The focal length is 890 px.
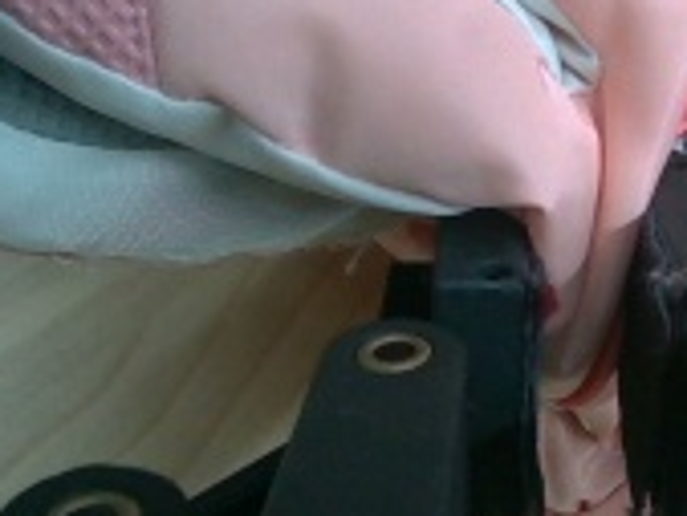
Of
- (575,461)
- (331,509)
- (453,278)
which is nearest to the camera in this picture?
(331,509)

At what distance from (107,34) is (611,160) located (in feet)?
0.155

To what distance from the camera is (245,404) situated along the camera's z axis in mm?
160

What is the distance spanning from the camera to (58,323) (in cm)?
15.8

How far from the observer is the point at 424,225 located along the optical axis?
0.091 meters

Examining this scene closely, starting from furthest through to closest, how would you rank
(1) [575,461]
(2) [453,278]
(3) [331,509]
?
(1) [575,461] → (2) [453,278] → (3) [331,509]

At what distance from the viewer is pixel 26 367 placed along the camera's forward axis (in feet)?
0.508

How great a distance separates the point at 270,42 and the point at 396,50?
11mm

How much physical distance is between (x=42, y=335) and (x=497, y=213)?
0.097 m

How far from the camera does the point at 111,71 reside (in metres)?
0.073

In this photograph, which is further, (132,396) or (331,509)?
(132,396)

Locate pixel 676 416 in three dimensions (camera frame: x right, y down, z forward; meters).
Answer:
(0.029, 0.014, 0.075)

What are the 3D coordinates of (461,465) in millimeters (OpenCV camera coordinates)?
(8, 14, 61)

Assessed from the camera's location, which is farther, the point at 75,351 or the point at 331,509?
the point at 75,351

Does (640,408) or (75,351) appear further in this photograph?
(75,351)

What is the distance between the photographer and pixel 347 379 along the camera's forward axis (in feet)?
0.230

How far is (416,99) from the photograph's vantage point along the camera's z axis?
0.251ft

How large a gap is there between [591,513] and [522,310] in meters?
0.040

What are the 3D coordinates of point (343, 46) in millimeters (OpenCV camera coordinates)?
(0, -18, 74)

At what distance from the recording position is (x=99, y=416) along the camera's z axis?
15.5 centimetres

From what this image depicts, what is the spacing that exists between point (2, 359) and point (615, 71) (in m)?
0.114

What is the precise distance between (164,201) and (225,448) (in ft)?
0.273

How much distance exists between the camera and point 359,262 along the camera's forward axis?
0.173 meters
